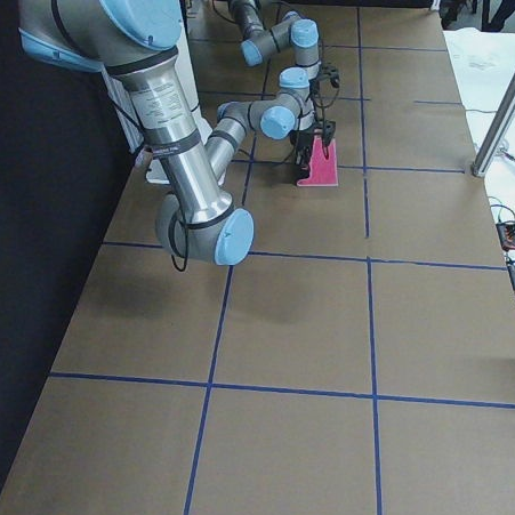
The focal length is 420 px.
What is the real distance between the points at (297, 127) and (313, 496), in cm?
91.6
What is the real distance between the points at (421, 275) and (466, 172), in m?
0.478
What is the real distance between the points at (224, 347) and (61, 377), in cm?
40.0
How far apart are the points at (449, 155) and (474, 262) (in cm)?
47.1
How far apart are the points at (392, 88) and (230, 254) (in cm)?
129.2
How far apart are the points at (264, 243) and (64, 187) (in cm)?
59.0
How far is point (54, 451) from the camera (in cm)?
93.7
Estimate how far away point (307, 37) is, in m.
1.211
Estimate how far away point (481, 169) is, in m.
1.406
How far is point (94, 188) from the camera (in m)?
1.400
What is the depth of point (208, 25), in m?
2.048
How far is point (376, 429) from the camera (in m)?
0.964
